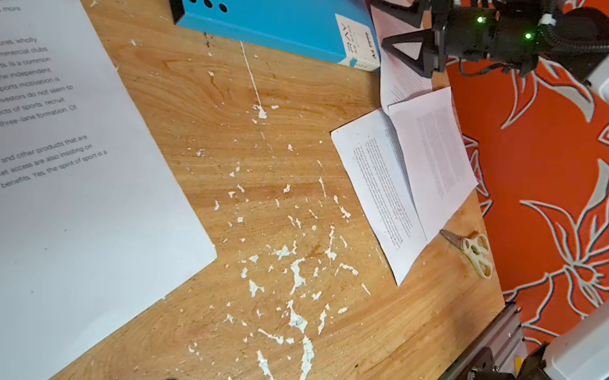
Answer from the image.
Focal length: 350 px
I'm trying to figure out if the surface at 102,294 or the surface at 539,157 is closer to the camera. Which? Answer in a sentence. The surface at 102,294 sits closer.
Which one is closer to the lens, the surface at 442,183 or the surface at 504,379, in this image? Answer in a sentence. The closer one is the surface at 504,379.
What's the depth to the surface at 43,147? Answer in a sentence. It's about 24.6 cm away.
